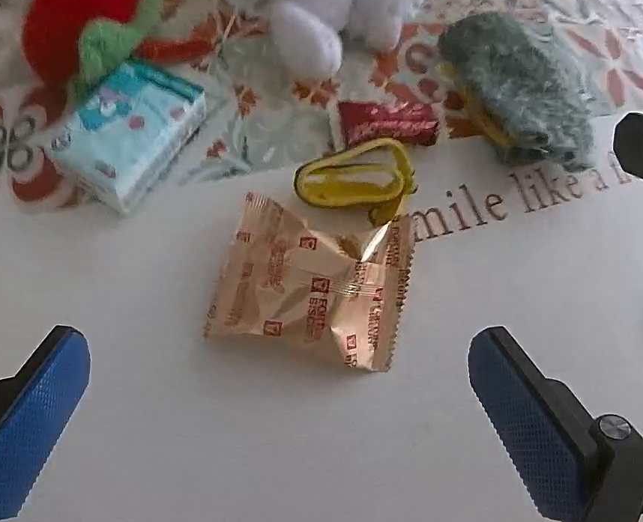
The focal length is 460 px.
1. What depth does the camera see the spot at pixel (342, 36) at in millimetres?
approx. 274 millimetres
2. What's the depth of the spot at pixel (121, 450) in this frame in millimetres?
approx. 173 millimetres
3. Does the spot at pixel (193, 302) appear closer to the camera than the spot at pixel (402, 33) in this picture? (Y/N)
Y
4. I'd like the distance from the camera to the spot at pixel (0, 448). I need it in millimetres.
approx. 63 millimetres
5. If I drew a straight line from the spot at pixel (402, 33) to the spot at pixel (380, 377), how long would it be in millimetres?
approx. 223 millimetres
6. how far away is the spot at pixel (342, 36) from the spot at pixel (396, 311)
I need it in millimetres.
approx. 182 millimetres
7. Report the depth value at the spot at pixel (396, 311). I need it in millimetres.
approx. 204 millimetres
8. i need the depth for the spot at pixel (380, 377)
I need it in millimetres.
approx. 202 millimetres
